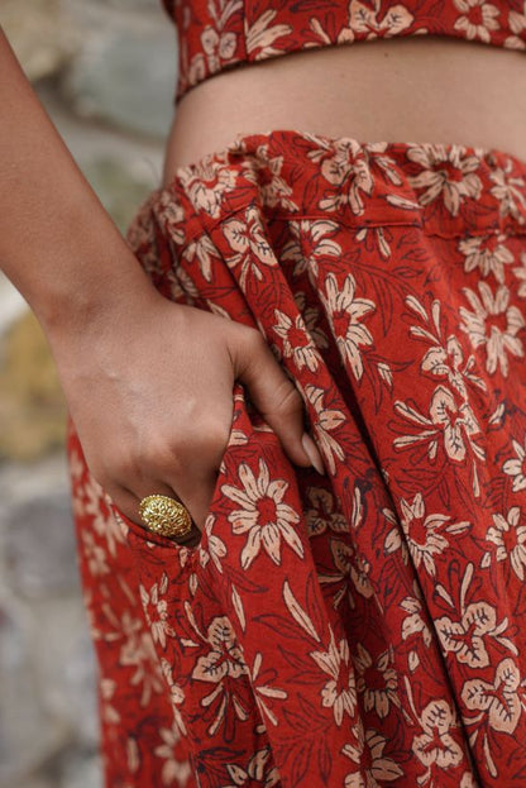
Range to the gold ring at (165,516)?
478 millimeters
